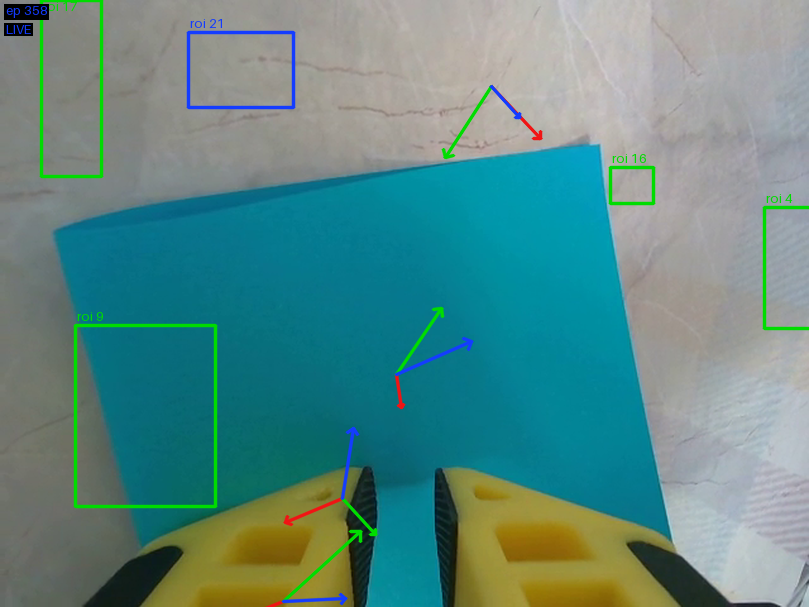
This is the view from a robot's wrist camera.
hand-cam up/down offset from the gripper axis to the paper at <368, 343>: 3 cm up
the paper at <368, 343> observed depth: 8 cm
